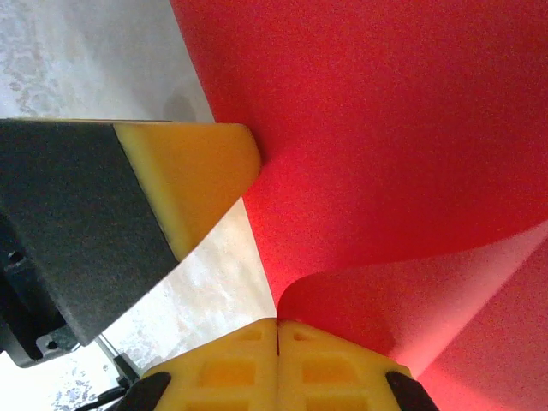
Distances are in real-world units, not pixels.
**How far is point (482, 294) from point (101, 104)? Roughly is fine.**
0.20 metres

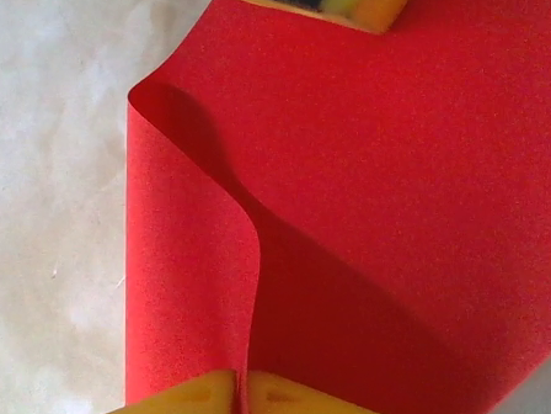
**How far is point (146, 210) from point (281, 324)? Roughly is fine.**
0.04 metres

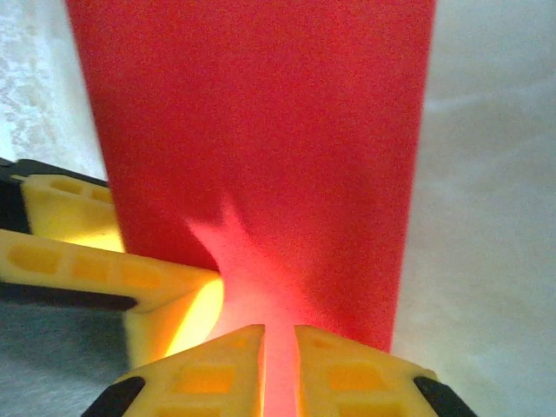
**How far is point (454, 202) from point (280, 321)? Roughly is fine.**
0.06 metres

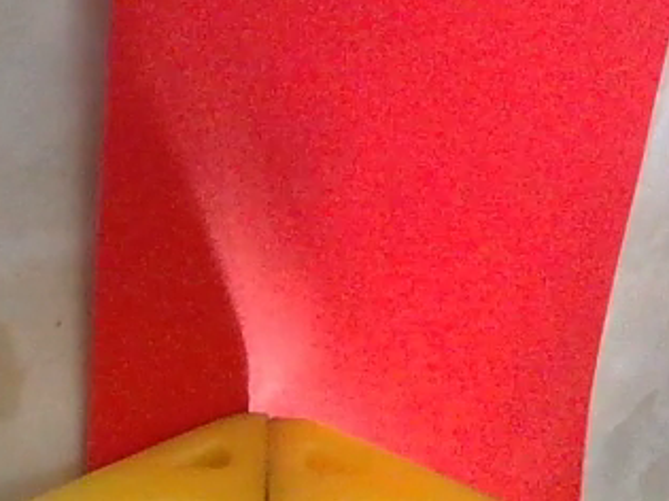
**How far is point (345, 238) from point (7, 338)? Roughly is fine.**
0.04 metres

